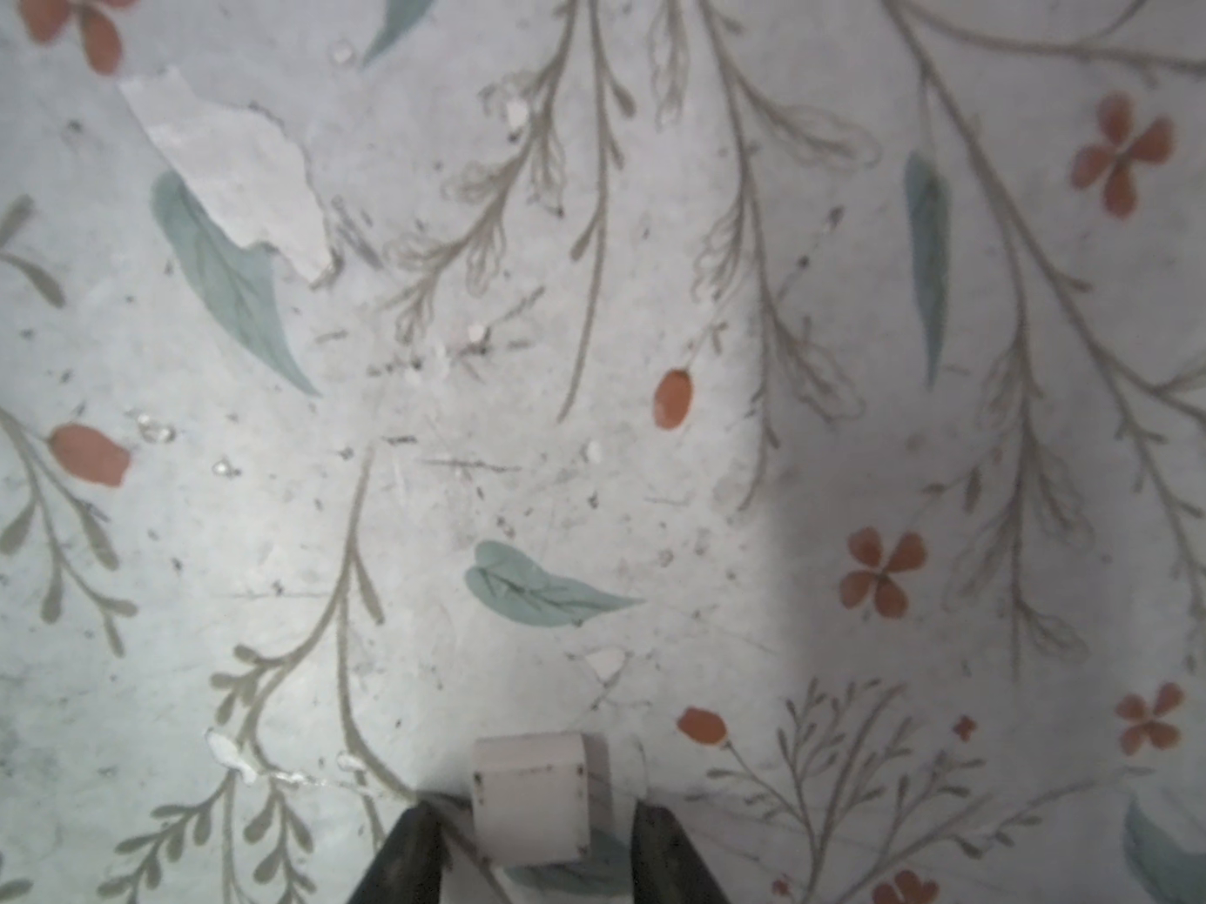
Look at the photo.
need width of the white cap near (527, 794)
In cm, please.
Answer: about 1.8 centimeters
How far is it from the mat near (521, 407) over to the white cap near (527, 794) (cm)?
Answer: about 5.6 centimeters
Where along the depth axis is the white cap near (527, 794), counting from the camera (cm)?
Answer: about 9.1 centimeters
